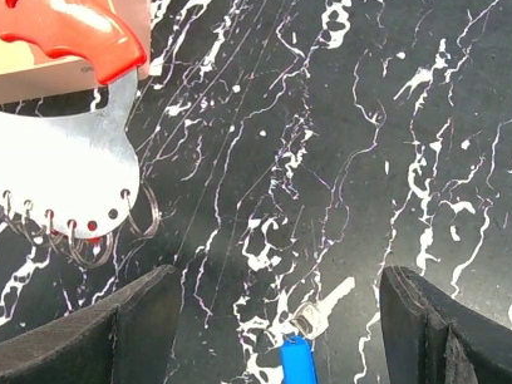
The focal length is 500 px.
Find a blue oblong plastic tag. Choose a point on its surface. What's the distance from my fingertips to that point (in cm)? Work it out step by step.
Where the fingertips would meet: at (278, 275), depth ≈ 14.9 cm
Blue oblong plastic tag: at (300, 383), depth ≈ 33.3 cm
Ahead = object depth − fingertip depth = 33.3 − 14.9 = 18.4 cm
Right of the fingertips ≈ 0.4 cm
Down from the fingertips ≈ 9.4 cm
Distance = √(ahead² + right² + down²) = √(18.4² + 0.4² + 9.4²) = 20.7 cm
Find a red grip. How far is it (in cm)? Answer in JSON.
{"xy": [21, 1], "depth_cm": 18.3}
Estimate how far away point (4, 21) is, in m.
0.185
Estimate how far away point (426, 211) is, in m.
0.354
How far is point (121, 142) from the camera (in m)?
0.177
